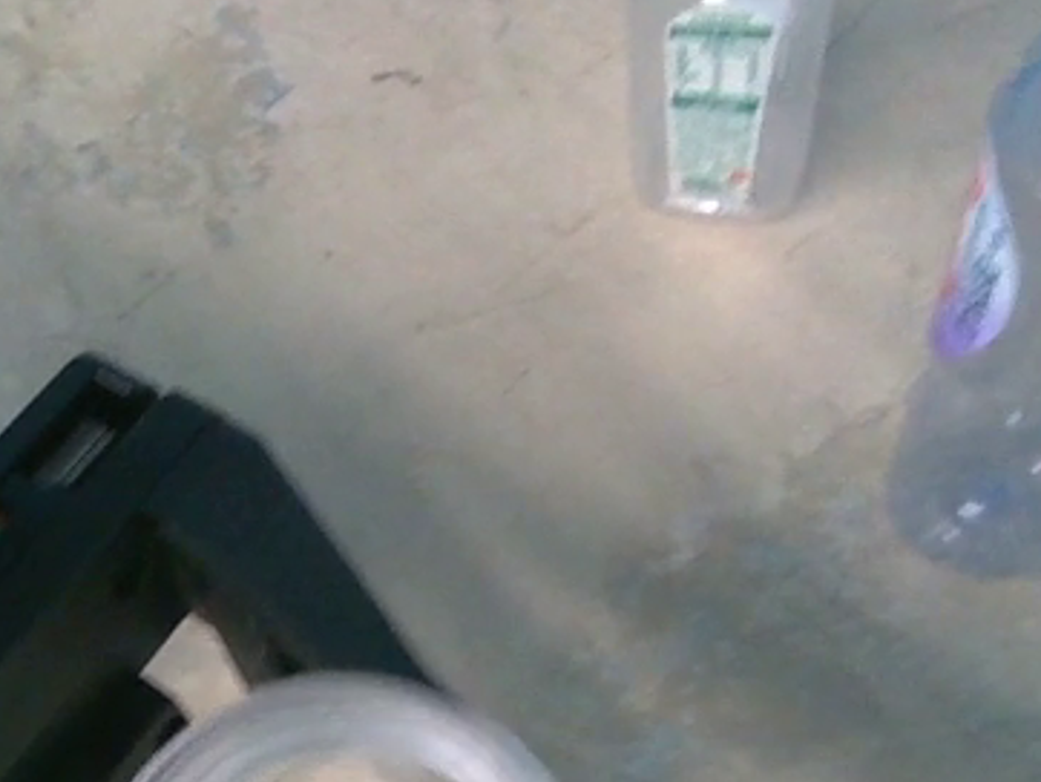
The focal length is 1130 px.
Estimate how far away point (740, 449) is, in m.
0.357
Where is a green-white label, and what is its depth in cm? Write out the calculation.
Position in the image: (720, 47)
Edge pixels: (669, 103), (763, 112)
Size in pixels = √((763 - 669)² + (112 - 103)²) = 94 px
Actual size ≈ 2.9 cm
Distance from the camera = focal length × actual size / size in pixels = 1130 × 2.9 / 94 = 34.9 cm
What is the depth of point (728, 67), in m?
0.338
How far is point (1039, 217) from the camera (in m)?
0.206
